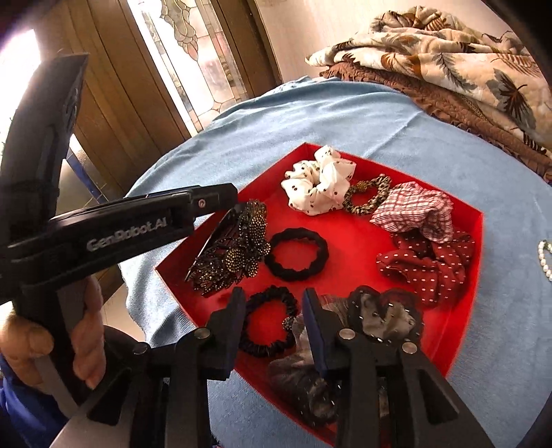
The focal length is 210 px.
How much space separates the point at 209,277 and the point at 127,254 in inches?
4.44

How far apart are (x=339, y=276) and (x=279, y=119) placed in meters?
0.394

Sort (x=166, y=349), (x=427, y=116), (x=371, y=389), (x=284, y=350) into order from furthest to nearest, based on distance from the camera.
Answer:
(x=427, y=116) → (x=284, y=350) → (x=166, y=349) → (x=371, y=389)

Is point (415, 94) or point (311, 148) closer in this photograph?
point (311, 148)

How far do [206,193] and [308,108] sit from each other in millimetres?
448

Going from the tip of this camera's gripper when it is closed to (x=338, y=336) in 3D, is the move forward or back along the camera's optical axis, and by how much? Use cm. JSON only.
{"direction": "back", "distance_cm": 5.3}

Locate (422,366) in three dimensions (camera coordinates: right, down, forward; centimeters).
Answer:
(5.6, 4.7, 5.2)

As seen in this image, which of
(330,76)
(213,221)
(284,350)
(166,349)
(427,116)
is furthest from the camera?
(330,76)

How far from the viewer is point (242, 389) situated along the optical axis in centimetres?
13.4

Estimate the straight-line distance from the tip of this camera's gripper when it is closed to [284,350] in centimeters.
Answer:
4.5

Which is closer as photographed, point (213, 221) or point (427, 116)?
point (213, 221)

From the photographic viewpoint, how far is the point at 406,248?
0.466ft

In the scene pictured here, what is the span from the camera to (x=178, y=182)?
0.349 metres

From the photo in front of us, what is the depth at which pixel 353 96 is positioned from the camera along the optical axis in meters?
0.415

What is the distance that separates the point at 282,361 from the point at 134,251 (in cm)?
10.5

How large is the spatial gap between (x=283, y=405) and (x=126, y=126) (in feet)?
3.115

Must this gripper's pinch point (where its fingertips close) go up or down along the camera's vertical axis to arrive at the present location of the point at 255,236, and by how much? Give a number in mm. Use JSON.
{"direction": "up", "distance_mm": 37}

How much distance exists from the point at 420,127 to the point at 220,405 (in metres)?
0.522

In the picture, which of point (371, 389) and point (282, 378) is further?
point (282, 378)

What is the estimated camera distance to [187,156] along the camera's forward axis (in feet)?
1.339

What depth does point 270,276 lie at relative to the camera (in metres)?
0.182

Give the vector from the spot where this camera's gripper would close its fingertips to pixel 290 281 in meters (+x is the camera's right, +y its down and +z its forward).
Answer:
(0.014, 0.000, 0.046)

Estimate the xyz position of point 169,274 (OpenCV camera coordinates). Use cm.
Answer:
(-10.0, 3.6, 18.7)

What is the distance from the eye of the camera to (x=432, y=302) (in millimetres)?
124

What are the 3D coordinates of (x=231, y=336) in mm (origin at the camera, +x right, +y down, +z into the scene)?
(-17, 41, 80)

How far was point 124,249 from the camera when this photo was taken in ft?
0.199

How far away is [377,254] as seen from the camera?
0.564 feet
